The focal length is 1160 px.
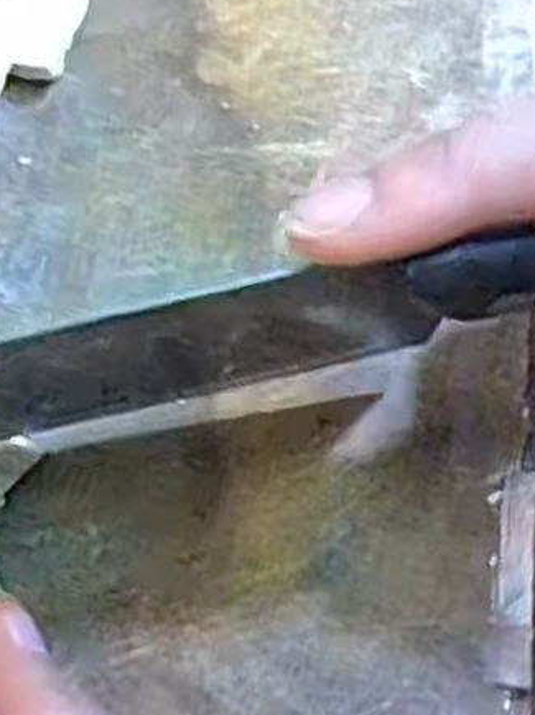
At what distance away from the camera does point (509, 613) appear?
0.673 ft

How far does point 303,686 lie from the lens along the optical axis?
20.3cm

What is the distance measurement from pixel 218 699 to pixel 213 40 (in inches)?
4.99

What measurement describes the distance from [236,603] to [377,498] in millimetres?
31

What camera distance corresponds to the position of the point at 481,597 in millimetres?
206

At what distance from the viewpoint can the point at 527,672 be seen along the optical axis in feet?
0.661

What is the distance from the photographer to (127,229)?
224 millimetres

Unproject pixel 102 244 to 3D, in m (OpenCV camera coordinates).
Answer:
(-0.031, -0.022, 0.223)

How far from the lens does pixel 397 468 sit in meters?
0.212

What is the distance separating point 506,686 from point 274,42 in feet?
0.431

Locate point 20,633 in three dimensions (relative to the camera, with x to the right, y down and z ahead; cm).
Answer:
(-3.9, 4.4, 19.3)

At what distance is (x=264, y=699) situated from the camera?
0.202 meters

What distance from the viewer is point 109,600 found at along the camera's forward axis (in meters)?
0.206

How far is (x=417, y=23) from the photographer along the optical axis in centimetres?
23.7

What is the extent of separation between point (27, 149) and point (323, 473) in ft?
0.280

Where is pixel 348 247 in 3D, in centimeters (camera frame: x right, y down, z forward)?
(1.0, -1.3, 14.0)
